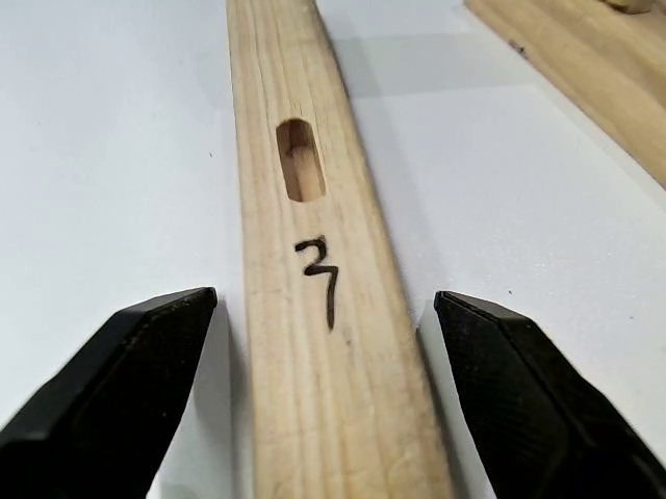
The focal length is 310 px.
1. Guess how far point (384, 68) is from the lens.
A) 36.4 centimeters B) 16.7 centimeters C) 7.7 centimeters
B
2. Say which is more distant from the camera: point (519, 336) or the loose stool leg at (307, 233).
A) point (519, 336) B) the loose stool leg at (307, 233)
B
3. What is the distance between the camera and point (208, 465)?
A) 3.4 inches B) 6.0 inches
A
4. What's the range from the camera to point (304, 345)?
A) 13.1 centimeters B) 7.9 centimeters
B
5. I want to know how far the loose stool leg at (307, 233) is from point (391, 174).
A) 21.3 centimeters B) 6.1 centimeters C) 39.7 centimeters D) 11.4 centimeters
B
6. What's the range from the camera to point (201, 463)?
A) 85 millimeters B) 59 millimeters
A
